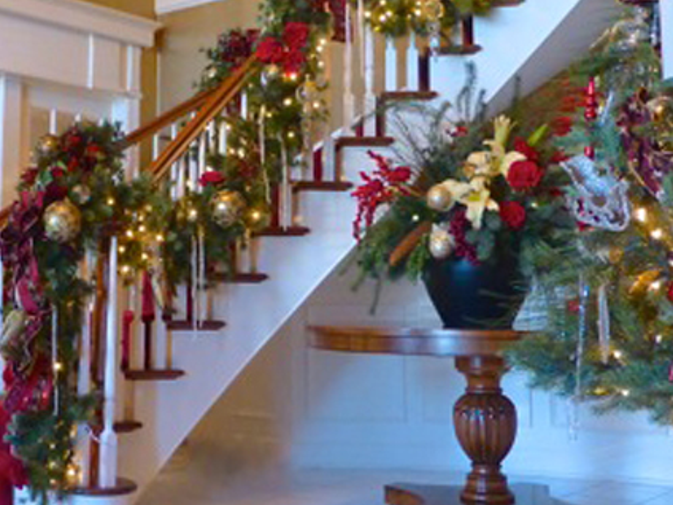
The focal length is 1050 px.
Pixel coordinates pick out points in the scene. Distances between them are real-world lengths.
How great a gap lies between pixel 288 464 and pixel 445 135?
209 cm

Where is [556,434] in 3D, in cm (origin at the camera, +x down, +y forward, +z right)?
(89, 538, 108)

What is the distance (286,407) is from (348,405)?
0.32 m

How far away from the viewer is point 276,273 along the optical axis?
4.18m

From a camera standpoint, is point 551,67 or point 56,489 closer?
point 56,489

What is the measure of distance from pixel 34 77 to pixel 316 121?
2202 mm

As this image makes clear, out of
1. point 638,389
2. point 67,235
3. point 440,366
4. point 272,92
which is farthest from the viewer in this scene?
point 440,366

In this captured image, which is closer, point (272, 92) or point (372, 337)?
point (372, 337)

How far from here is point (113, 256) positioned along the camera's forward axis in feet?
12.0

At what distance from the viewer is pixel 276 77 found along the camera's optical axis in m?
4.34

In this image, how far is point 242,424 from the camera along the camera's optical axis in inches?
225

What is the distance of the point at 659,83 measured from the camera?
79.0 inches

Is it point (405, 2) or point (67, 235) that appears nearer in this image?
point (67, 235)

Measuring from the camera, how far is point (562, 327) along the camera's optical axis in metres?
2.24

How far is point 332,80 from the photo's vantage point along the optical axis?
582cm

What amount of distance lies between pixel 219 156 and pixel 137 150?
7.49 ft

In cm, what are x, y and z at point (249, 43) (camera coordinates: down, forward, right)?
(-117, 580, -48)

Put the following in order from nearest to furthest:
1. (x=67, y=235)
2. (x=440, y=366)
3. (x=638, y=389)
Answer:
1. (x=638, y=389)
2. (x=67, y=235)
3. (x=440, y=366)

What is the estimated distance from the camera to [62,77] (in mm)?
6050

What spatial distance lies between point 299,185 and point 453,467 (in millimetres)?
1946

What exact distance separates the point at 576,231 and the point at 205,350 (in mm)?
2081

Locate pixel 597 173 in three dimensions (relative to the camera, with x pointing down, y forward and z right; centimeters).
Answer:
(-16, 212, 51)

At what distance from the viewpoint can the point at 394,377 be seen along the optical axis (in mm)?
5607
